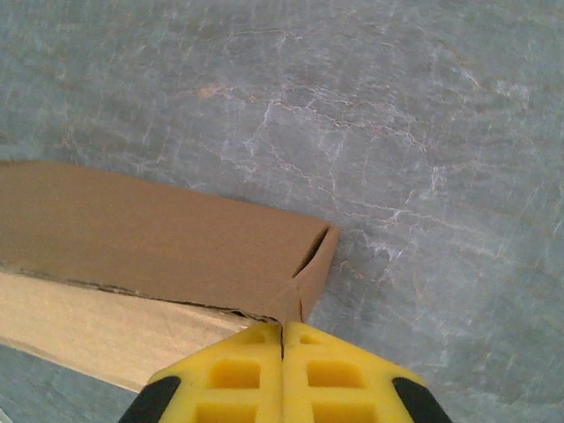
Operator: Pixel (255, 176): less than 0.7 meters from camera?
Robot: Yes
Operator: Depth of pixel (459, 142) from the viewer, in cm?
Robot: It's roughly 26.5 centimeters from the lens.
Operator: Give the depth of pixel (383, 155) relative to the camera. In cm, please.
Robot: 27.6 centimeters, roughly.
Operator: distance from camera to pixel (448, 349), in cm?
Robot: About 25.6 centimeters.
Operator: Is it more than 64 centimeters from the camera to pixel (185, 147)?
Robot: No
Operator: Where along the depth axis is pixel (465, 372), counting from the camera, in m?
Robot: Somewhere near 0.253 meters.
